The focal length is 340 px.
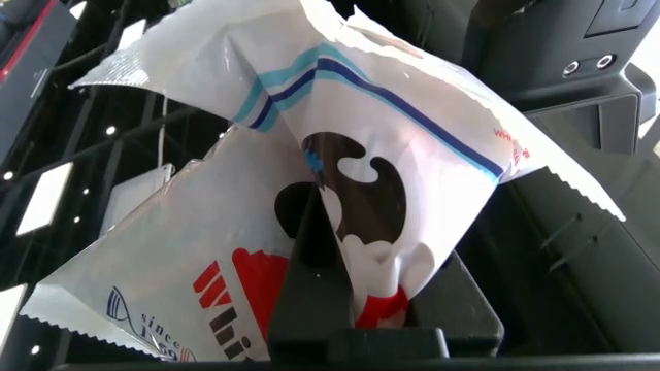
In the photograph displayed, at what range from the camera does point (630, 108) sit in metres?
0.197

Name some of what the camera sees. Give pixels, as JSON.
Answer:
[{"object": "white packet", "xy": [392, 113]}]

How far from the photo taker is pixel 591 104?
0.612ft

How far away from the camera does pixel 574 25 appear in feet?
0.515

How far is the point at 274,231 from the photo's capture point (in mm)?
112

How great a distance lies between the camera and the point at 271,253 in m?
0.112

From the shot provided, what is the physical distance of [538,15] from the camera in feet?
0.497

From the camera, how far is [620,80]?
0.187 m

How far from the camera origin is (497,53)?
16.6cm

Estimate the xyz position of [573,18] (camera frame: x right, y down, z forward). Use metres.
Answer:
(0.113, -0.077, 0.153)
